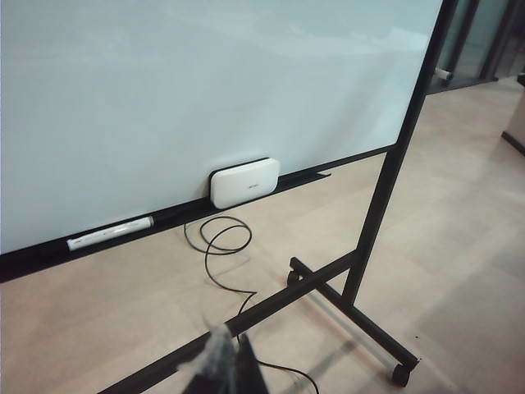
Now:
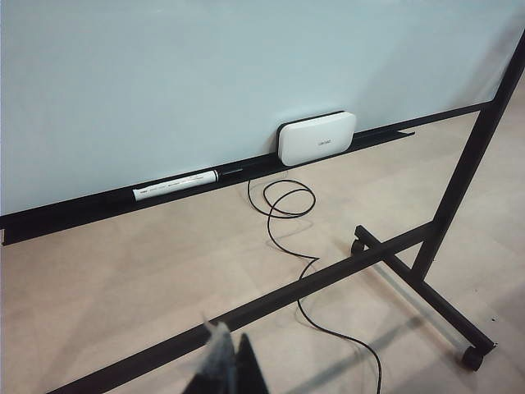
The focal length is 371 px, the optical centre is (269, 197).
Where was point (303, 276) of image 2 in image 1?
[241, 311]
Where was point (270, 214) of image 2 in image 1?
[207, 251]
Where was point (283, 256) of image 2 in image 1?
[221, 293]
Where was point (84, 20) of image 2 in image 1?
[22, 87]
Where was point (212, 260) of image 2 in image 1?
[148, 303]
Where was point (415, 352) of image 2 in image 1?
[350, 375]
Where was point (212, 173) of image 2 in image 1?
[147, 219]
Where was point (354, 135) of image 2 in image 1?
[280, 177]
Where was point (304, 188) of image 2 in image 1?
[240, 224]
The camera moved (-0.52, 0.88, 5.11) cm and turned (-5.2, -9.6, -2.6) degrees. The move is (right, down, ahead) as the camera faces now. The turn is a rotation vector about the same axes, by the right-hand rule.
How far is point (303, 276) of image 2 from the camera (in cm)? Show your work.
In image 1: (241, 311)
Lens distortion: small
Corrected for the turn = (241, 311) rotated by (5.2, 9.6, 2.6) degrees = (299, 275)
Parallax in x = 299 - 303 = -4 px, too small to triangulate
Depth ~ 125.6 cm
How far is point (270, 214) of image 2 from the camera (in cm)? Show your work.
In image 1: (207, 251)
Lens distortion: small
Corrected for the turn = (207, 251) rotated by (5.2, 9.6, 2.6) degrees = (268, 215)
Parallax in x = 268 - 270 = -2 px, too small to triangulate
Depth ~ 151.0 cm
